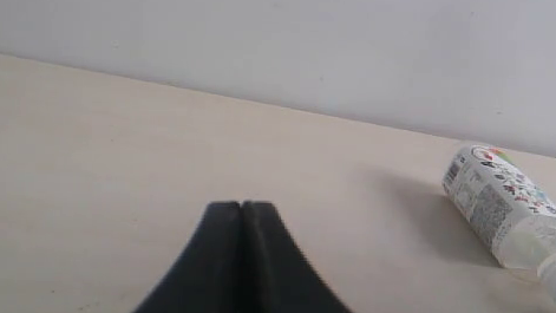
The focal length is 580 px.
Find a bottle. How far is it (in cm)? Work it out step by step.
Pixel: (530, 236)
Opposite edges: (493, 255), (549, 199)
Apparent size = √((549 − 493)² + (255 − 199)²) = 79 px
Physical size ≈ 6.8 cm
Depth = focal length × physical size / apparent size = 580 × 6.8 / 79 = 49.9 cm
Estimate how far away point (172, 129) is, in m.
0.601
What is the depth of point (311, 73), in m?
0.720
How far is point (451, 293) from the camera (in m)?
0.464
